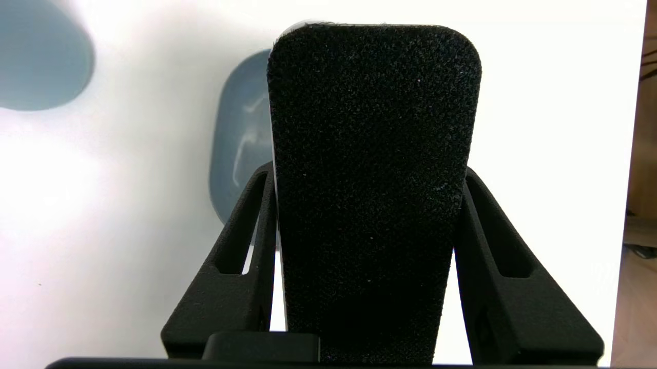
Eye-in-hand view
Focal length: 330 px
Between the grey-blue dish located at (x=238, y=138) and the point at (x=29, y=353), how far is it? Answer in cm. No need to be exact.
19 cm

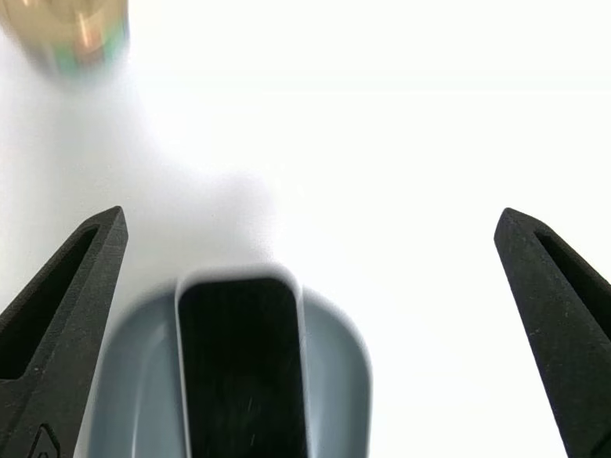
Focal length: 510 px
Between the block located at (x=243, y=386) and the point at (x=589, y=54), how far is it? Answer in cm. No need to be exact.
35 cm

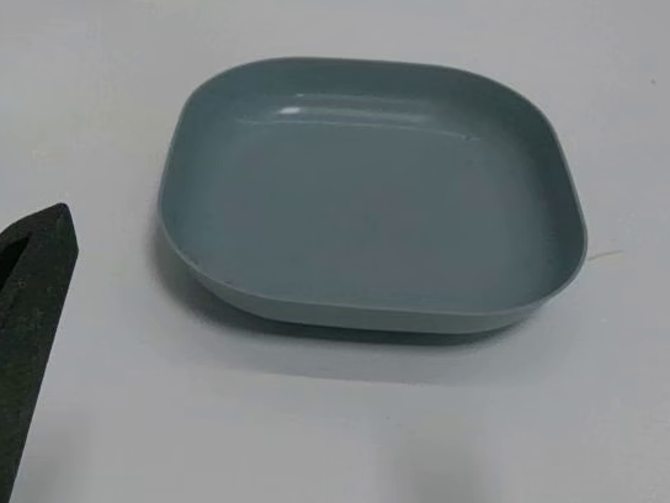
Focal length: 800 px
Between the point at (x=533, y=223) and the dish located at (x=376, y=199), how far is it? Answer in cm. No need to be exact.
6 cm

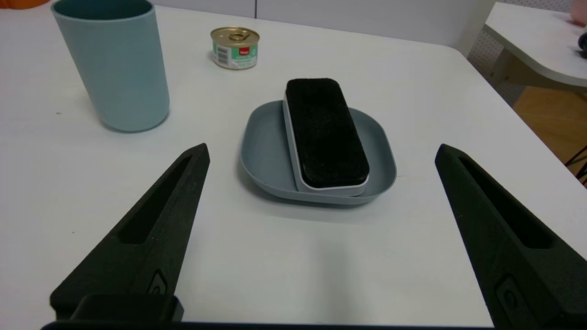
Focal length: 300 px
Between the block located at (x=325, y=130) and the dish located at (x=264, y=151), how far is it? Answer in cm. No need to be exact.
7 cm

